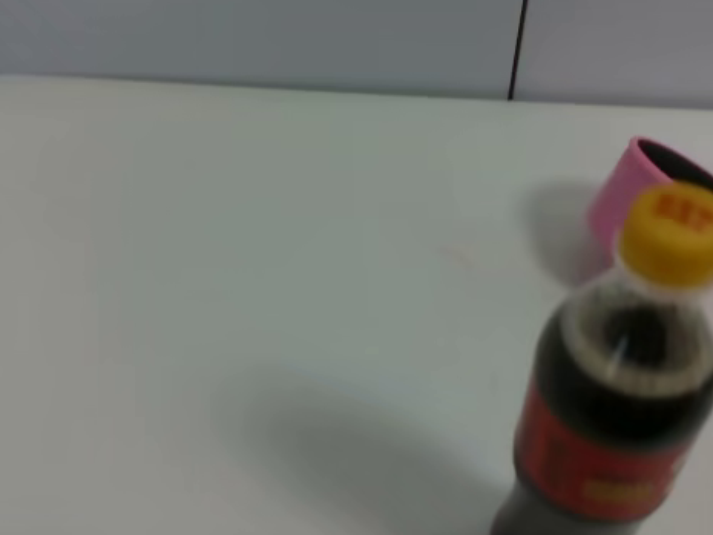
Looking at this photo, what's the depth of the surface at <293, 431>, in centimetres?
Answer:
The depth is 48.1 centimetres.
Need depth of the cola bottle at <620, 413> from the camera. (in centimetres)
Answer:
That's 29.5 centimetres.
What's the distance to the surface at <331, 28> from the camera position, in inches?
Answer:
26.1 inches, roughly.
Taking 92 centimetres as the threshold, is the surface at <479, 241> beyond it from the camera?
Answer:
no
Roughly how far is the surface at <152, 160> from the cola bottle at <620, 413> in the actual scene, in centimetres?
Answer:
Around 41.1 centimetres.
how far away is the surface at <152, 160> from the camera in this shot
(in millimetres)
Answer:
Looks like 623 millimetres.
